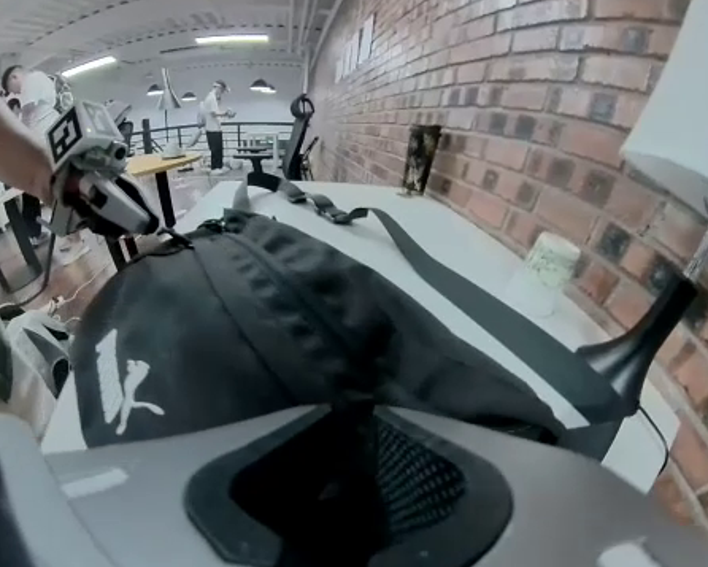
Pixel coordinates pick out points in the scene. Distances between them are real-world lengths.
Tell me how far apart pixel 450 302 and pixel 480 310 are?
3.4cm

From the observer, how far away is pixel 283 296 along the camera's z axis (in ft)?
0.488

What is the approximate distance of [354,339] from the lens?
0.479 ft

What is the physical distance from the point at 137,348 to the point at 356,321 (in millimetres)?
140

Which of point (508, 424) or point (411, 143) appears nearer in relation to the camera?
point (508, 424)

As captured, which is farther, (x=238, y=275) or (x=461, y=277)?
(x=461, y=277)

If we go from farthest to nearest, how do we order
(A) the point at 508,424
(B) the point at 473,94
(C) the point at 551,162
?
(B) the point at 473,94, (C) the point at 551,162, (A) the point at 508,424

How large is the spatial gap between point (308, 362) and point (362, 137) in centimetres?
145.4

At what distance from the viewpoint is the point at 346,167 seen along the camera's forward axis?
164.0cm

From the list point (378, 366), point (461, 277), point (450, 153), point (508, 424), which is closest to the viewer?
point (508, 424)

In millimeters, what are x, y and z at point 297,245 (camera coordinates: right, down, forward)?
(-48, -33, 200)

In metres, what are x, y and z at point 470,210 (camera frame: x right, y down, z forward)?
(0.272, -0.172, 0.520)

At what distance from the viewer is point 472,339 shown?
211 mm

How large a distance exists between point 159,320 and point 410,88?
3.256 feet

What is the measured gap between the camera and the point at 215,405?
0.318 ft

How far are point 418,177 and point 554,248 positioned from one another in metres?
0.469

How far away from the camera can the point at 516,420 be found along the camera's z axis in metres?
0.099

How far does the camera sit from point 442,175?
0.613 meters

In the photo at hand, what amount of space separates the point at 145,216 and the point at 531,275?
0.452m

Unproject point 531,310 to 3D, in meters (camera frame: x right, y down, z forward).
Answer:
(0.214, 0.031, 0.251)

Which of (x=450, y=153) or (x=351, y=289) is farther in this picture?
(x=450, y=153)

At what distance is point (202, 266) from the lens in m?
0.171

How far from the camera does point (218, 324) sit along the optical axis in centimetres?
13.0
